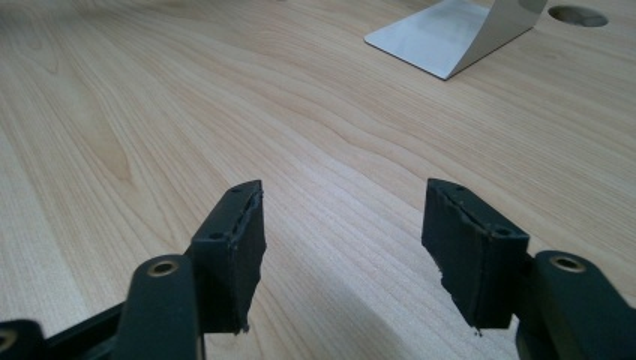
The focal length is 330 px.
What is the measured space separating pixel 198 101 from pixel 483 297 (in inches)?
8.00

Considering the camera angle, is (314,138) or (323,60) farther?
(323,60)

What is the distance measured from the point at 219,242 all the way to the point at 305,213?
0.094 metres

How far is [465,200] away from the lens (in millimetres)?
83

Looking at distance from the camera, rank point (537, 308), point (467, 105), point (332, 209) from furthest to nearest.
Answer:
point (467, 105) > point (332, 209) > point (537, 308)

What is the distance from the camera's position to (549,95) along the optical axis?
0.738ft

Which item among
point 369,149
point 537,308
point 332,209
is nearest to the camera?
point 537,308

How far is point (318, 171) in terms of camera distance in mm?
177

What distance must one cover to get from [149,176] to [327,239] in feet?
0.337

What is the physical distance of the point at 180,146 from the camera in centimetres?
19.0

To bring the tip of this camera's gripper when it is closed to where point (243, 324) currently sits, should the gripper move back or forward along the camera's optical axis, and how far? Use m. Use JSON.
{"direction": "back", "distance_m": 0.037}

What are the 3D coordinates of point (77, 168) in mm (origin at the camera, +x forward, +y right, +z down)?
(178, -132, -6)

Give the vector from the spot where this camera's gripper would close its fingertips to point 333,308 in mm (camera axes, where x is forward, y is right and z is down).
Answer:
(17, -2, 45)

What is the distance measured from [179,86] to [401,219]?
0.179 metres

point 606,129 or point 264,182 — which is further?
point 606,129

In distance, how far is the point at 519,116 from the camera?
209 mm

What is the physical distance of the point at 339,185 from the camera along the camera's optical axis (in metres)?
0.171

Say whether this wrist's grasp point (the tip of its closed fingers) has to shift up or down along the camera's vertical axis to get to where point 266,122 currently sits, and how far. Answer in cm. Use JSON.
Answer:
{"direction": "up", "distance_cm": 4.3}

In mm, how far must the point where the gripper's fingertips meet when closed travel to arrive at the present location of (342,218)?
47

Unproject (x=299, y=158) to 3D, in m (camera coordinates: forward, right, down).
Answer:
(0.184, -0.010, -0.012)

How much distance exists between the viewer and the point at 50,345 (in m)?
0.057

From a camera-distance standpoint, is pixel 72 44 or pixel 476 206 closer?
pixel 476 206

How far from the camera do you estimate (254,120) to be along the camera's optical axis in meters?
0.206

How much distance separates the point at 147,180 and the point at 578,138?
25.0cm

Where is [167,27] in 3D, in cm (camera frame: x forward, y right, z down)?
(29.4, -13.6, -13.8)

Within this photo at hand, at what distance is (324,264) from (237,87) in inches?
5.78

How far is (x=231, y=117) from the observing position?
208mm
